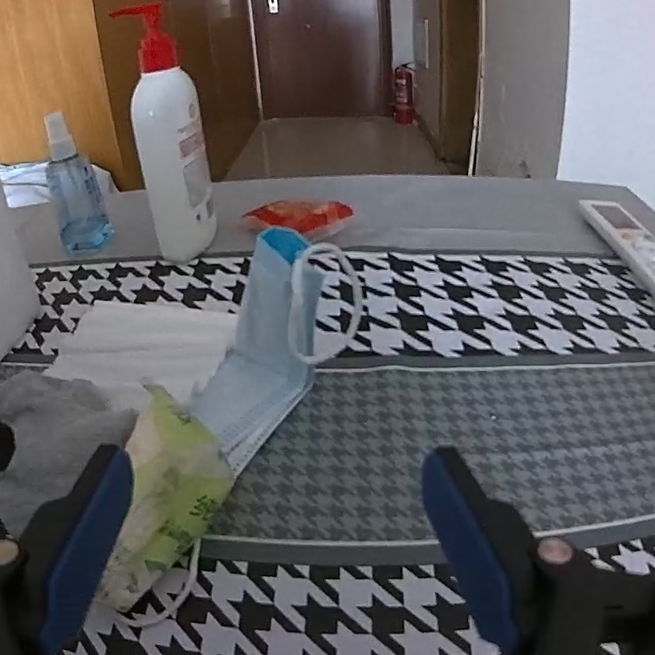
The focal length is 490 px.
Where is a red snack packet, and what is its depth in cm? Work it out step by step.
Pixel: (300, 215)
Edges: (245, 216), (348, 222)
Size in the image = √((348 − 245)² + (222 − 216)²) = 103 px
Physical size ≈ 8.5 cm
Depth = focal length × physical size / size in the image = 490 × 8.5 / 103 = 40.4 cm
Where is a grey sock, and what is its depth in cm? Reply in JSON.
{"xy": [51, 428], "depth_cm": 20.6}
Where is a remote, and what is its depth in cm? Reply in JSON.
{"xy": [653, 259], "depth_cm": 29.3}
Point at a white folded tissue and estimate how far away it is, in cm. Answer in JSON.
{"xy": [148, 347], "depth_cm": 28.2}
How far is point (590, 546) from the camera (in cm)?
16.0
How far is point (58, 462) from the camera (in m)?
0.186
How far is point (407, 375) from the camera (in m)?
0.257
